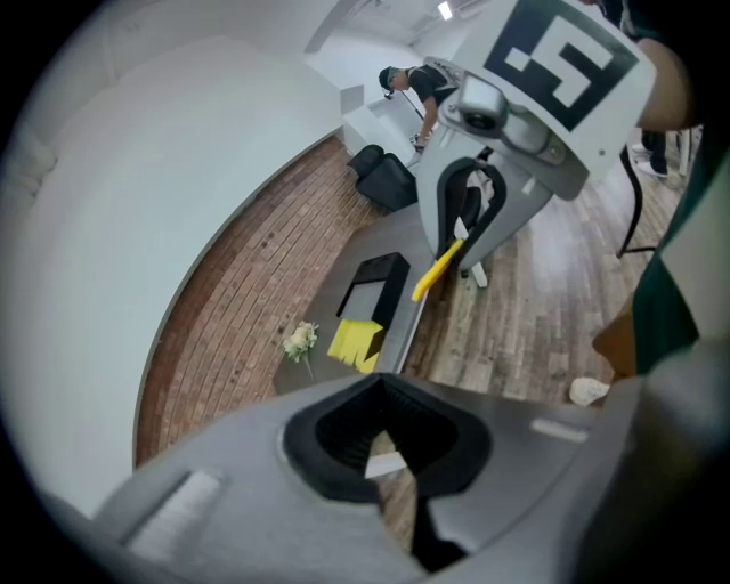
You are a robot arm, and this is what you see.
Question: Of point (516, 224) and point (518, 379), which lies nearer to the camera?
Options: point (518, 379) | point (516, 224)
Answer: point (516, 224)

Question: Of point (420, 230) and point (451, 300), which lies nearer to the camera?
Options: point (451, 300) | point (420, 230)
Answer: point (420, 230)

Question: Of point (361, 315) and point (492, 301), which lies nearer to the camera?
Options: point (361, 315) | point (492, 301)
Answer: point (361, 315)

